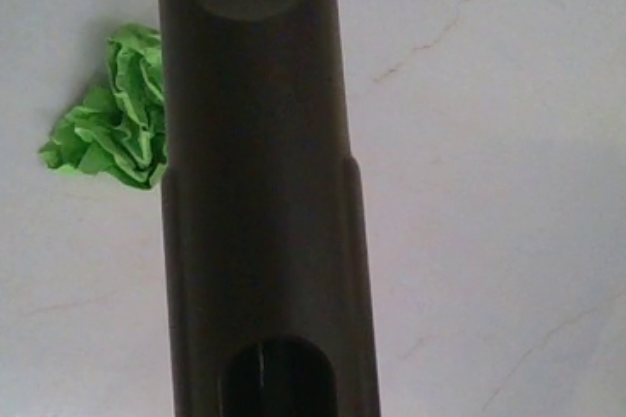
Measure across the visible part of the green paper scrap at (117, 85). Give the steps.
True size: about 5.2 cm
Edge pixels: (100, 172), (130, 25)
Size in the image = sqrt((130 - 100)^2 + (172 - 25)^2) = 150 px
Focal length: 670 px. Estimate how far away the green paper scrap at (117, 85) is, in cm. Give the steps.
Depth = focal length * true size / size in the image = 670 * 5.2 / 150 = 23.2 cm
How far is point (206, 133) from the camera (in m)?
0.074
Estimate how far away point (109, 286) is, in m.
0.277
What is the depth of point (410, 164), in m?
0.353
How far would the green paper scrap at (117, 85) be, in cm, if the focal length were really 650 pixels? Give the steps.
Depth = focal length * true size / size in the image = 650 * 5.2 / 150 = 22.5 cm
